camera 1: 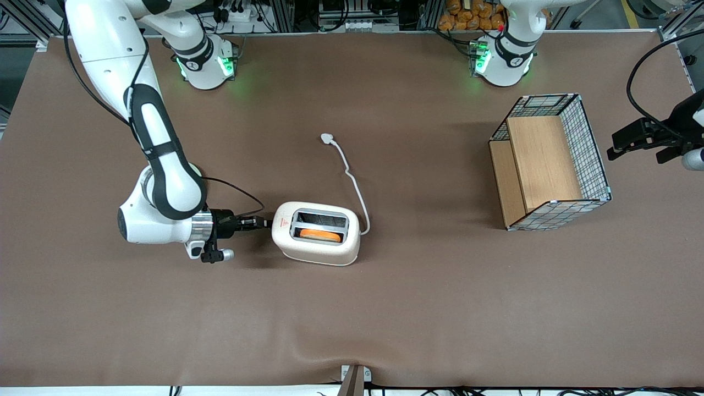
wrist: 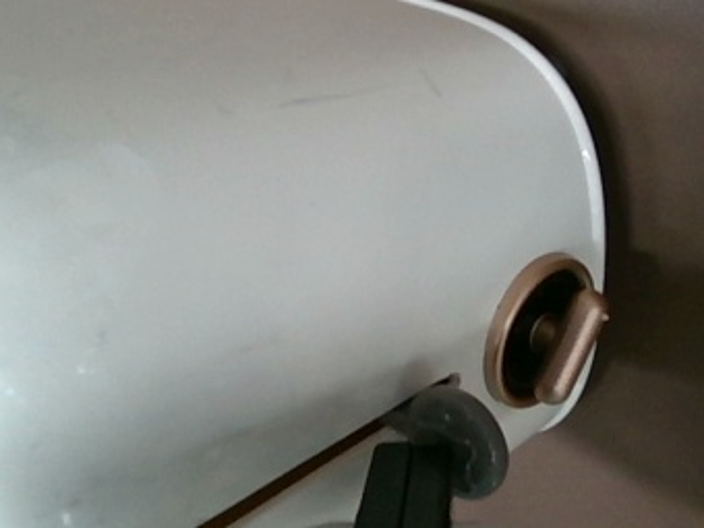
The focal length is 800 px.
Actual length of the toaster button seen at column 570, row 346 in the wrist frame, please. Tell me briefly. Somewhere around 3.9 cm.
